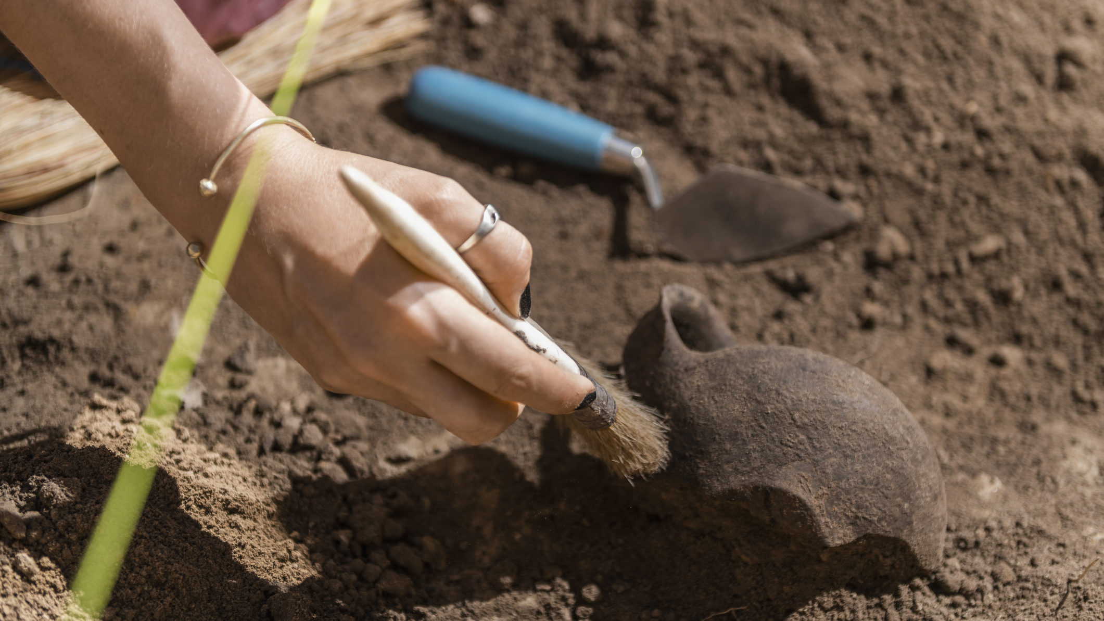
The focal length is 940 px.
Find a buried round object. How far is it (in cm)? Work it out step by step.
Pixel: (786, 431)
Endpoints: (630, 336), (945, 528)
Span in pixels = sqrt((945 - 630)**2 + (528 - 336)**2) = 369 px
Real span ~ 15.4 cm
Distance from the camera = focal length * real span / span in pixels = 940 * 15.4 / 369 = 39.2 cm
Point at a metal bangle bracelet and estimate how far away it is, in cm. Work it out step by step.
Pixel: (249, 129)
Endpoints: (200, 181), (290, 117)
Span in pixels = sqrt((290 - 200)**2 + (181 - 117)**2) = 110 px
Real span ~ 4.1 cm
Distance from the camera = focal length * real span / span in pixels = 940 * 4.1 / 110 = 35.0 cm
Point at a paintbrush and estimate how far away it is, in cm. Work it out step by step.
Pixel: (595, 418)
Endpoints: (341, 168), (661, 466)
Span in pixels = sqrt((661 - 341)**2 + (466 - 168)**2) = 437 px
Real span ~ 16.8 cm
Distance from the camera = focal length * real span / span in pixels = 940 * 16.8 / 437 = 36.1 cm
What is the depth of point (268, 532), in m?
0.416
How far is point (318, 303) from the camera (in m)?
0.330
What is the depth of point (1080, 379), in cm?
53.4
